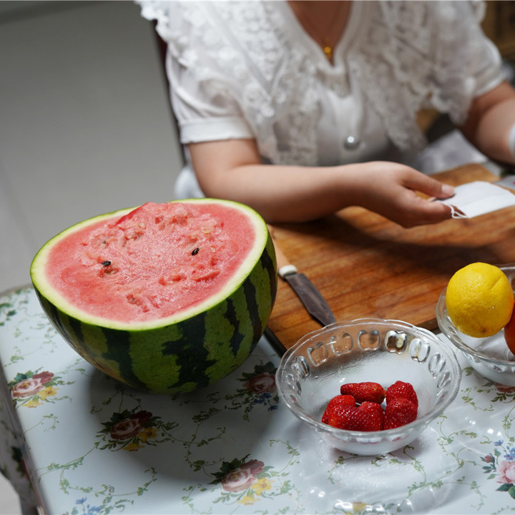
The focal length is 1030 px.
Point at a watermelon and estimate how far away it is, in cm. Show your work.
Location: (162, 291)
Edges: (39, 298), (276, 284)
Apparent span = sqrt((276 - 39)^2 + (298 - 284)^2) = 237 px
True span ≈ 20.1 cm
Distance = focal length * true span / apparent span = 1030 * 20.1 / 237 = 87.4 cm
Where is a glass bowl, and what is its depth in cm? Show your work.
Location: (368, 365)
Edges: (276, 381), (460, 372)
Apparent span = sqrt((460 - 276)^2 + (381 - 372)^2) = 184 px
True span ≈ 16.3 cm
Distance = focal length * true span / apparent span = 1030 * 16.3 / 184 = 91.2 cm
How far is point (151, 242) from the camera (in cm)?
91.2
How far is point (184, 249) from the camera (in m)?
0.910
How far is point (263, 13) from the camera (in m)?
1.196
